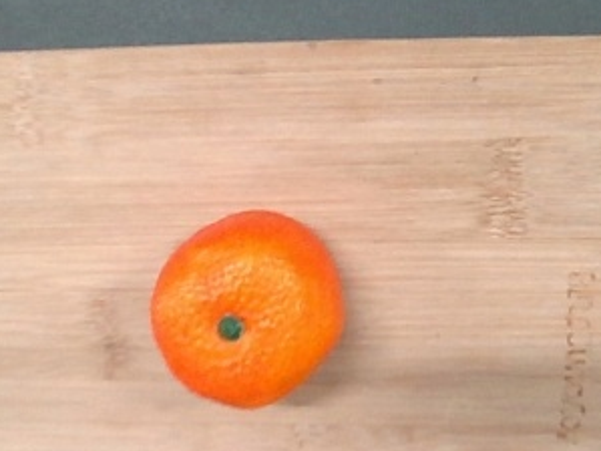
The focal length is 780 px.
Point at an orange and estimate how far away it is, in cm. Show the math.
Position in the image: (248, 303)
Edge pixels: (177, 377), (317, 237)
Apparent span = √((317 − 177)² + (377 − 237)²) = 198 px
True span ≈ 6.9 cm
Distance = focal length × true span ÷ apparent span = 780 × 6.9 ÷ 198 = 27.2 cm
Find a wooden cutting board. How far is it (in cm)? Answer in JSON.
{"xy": [11, 196], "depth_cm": 30.9}
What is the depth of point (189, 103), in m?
0.29
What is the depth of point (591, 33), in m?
0.29
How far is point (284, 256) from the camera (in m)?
0.26
